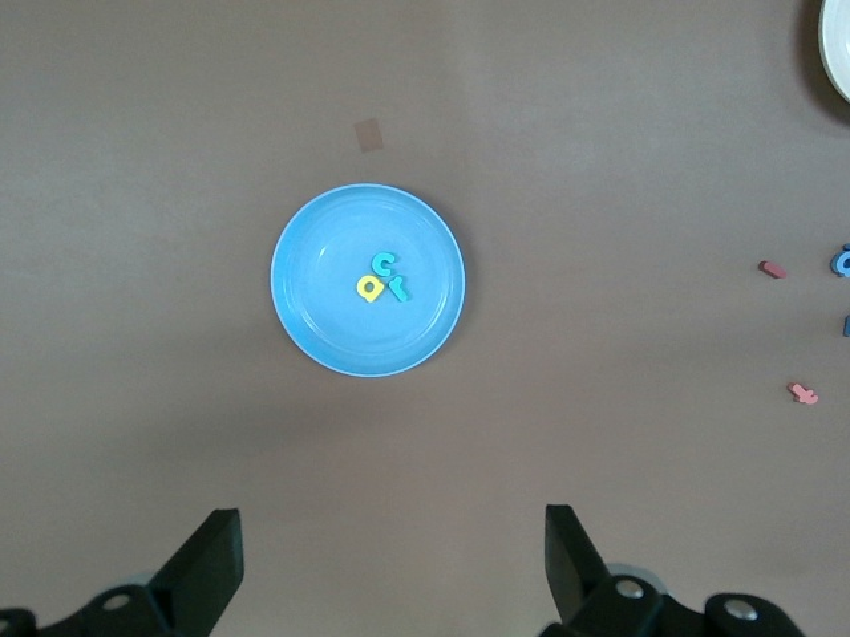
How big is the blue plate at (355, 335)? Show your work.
Actual size ≈ 19.6 cm
Opposite edges: (271, 280), (464, 280)
Apparent size = 464 - 271 = 193 px
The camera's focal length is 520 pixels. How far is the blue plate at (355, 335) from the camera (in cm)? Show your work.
Distance from the camera = focal length × actual size / apparent size = 520 × 19.6 / 193 = 52.8 cm
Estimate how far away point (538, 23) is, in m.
0.50
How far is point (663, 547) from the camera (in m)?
0.61
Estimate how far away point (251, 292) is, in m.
0.55
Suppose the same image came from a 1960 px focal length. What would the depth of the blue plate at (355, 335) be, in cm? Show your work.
Distance from the camera = focal length × actual size / apparent size = 1960 × 19.6 / 193 = 199.0 cm
